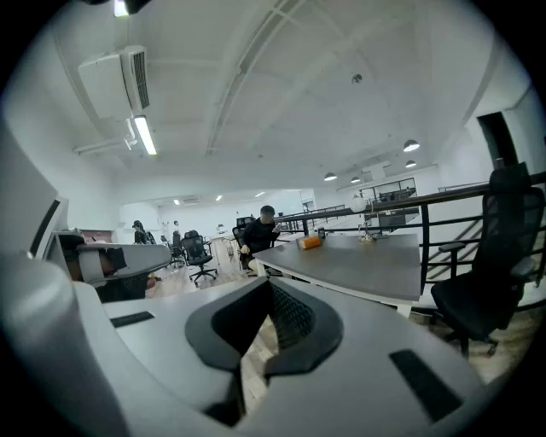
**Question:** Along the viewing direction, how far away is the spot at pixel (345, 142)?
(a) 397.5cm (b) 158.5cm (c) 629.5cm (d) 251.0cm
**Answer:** a

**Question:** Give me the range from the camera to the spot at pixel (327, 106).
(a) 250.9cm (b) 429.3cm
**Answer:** a

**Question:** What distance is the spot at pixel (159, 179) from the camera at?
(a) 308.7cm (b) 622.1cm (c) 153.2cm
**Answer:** a

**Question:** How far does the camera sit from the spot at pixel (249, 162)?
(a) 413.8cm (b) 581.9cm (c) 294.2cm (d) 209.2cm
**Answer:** a

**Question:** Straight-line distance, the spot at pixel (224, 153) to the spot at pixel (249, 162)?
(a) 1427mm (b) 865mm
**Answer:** b

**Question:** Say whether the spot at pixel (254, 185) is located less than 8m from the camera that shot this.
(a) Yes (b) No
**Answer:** a

